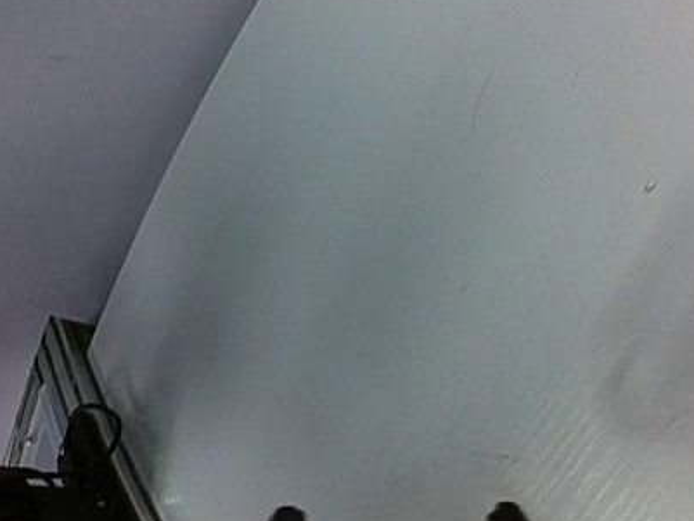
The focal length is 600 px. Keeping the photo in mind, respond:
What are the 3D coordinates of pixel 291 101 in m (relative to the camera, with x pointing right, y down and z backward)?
(-0.035, -0.099, -0.363)

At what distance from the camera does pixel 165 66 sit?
0.440m

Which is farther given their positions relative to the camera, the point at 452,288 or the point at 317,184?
the point at 317,184

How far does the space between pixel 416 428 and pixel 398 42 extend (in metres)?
0.200

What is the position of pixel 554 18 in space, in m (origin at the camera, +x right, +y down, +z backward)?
(0.093, -0.109, -0.242)

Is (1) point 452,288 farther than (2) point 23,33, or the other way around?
(2) point 23,33

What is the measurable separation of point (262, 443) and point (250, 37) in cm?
28.6

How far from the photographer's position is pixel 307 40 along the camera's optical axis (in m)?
0.367

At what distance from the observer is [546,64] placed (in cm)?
24.1

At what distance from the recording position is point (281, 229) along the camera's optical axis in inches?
13.54

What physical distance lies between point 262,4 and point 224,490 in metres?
0.340

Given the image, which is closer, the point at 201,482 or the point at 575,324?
the point at 575,324

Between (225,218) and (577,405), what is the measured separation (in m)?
0.258

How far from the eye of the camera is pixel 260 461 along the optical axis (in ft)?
1.043

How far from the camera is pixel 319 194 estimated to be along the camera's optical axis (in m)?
0.326

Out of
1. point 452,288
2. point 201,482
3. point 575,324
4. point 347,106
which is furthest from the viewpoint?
point 201,482

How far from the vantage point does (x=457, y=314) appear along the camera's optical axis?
0.249 metres

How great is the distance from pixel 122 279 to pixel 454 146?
328 millimetres

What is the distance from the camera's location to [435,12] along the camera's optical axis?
0.965 feet

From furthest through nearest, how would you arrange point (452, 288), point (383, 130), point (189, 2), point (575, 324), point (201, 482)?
point (189, 2) > point (201, 482) > point (383, 130) > point (452, 288) > point (575, 324)

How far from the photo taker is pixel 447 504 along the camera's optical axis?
23.4 cm

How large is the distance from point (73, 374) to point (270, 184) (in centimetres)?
25.9

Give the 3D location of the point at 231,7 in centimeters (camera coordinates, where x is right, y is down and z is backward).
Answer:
(-9.5, -19.9, -44.1)
